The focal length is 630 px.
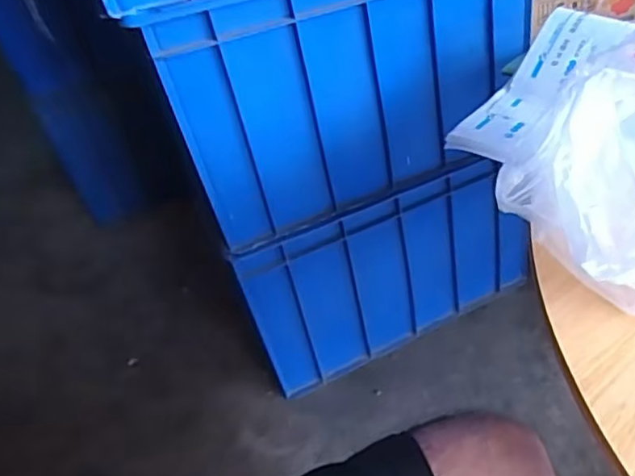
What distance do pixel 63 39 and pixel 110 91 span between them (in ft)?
0.38

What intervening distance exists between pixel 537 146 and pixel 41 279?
1177 millimetres

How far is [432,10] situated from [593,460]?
2.131ft

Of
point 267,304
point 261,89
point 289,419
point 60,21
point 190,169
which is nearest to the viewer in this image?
point 261,89

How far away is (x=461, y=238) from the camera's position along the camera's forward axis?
985mm

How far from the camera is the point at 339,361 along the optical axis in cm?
103.4

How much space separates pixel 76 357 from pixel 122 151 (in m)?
0.40

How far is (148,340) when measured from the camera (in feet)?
3.96

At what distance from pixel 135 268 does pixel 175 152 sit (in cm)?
25.0

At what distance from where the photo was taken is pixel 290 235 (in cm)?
83.0

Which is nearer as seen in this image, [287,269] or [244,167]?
[244,167]

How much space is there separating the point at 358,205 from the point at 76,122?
74.6 cm

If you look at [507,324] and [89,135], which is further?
[89,135]

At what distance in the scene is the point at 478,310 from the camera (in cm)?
108.8

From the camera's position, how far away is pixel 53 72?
1.27m

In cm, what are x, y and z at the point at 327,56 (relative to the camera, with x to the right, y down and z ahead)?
(1.3, -20.9, 71.3)

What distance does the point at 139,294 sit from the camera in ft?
4.27

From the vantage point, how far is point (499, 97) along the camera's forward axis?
62.8cm

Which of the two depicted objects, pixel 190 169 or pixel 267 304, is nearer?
pixel 267 304

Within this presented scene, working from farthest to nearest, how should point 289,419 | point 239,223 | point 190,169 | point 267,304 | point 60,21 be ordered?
point 190,169
point 60,21
point 289,419
point 267,304
point 239,223

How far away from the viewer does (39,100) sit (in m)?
1.33

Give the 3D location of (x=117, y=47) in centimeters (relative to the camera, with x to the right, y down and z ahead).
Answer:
(-33.2, -33.0, 113.4)

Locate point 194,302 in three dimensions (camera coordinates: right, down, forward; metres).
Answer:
(-0.210, 0.113, 1.219)
